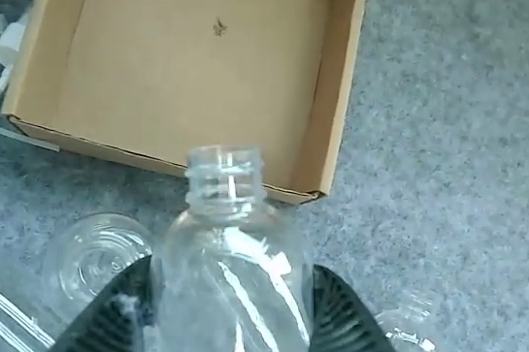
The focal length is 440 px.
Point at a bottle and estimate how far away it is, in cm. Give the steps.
Position in the image: (232, 273)
Opposite edges: (153, 285), (312, 285)
Apparent size = 312 − 153 = 159 px
Real size ≈ 4.1 cm
Distance from the camera = focal length × real size / apparent size = 440 × 4.1 / 159 = 11.3 cm
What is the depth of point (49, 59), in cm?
21.6
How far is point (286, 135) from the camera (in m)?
0.254
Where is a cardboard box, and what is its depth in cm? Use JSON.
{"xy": [152, 60], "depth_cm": 24.9}
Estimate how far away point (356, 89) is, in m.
0.268
